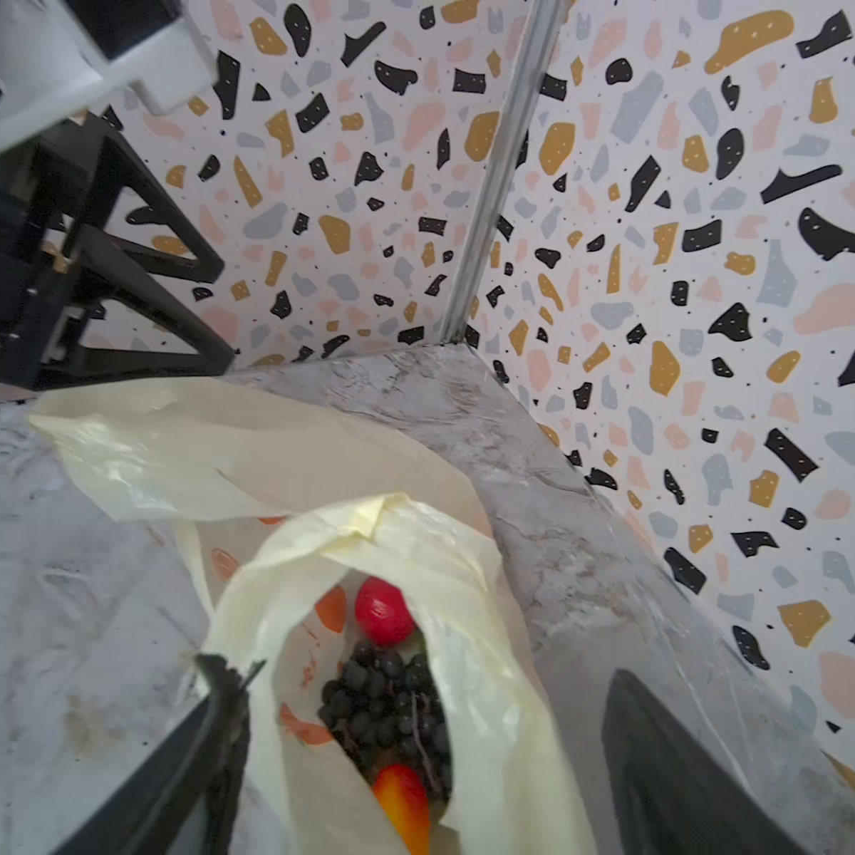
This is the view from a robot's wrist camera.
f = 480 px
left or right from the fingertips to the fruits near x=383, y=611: Left.
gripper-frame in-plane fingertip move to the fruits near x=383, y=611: Left by 0.043 metres, down by 0.242 metres.
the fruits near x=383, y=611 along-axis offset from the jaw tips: 0.250 metres.
